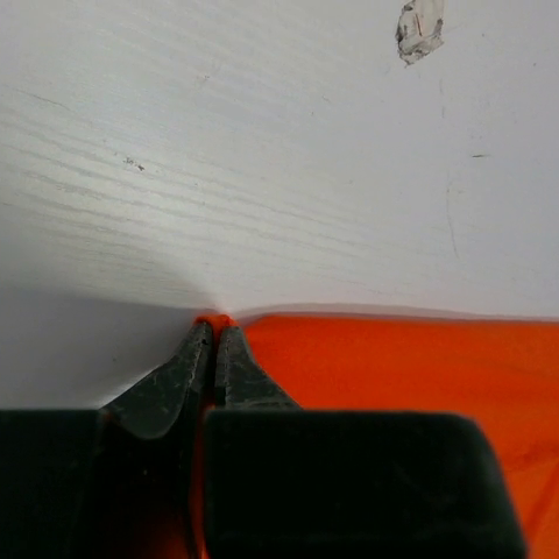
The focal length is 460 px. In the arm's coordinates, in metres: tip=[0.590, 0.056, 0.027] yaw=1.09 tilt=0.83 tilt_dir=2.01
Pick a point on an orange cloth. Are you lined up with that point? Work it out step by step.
Orange cloth: pixel (537, 383)
Where the gripper would land, going straight down: (209, 330)
Offset right in the picture ≈ 0.223 m
Offset up in the picture ≈ -0.075 m
Picture right, in the arm's axes = (cos(yaw), sin(yaw)) = (cos(1.09), sin(1.09)) = (0.462, 0.887)
Picture up, in the arm's axes = (-sin(yaw), cos(yaw)) = (-0.887, 0.462)
Move = offset right × picture right + offset up × picture up = 0.223 × (0.462, 0.887) + (-0.075) × (-0.887, 0.462) = (0.170, 0.163) m
Goal = tip + move = (0.590, 0.056) + (0.170, 0.163) = (0.760, 0.219) m
Distance to move = √(0.170² + 0.163²) = 0.236 m
Lined up (within 0.02 m)? 0.236 ≥ 0.02, so no
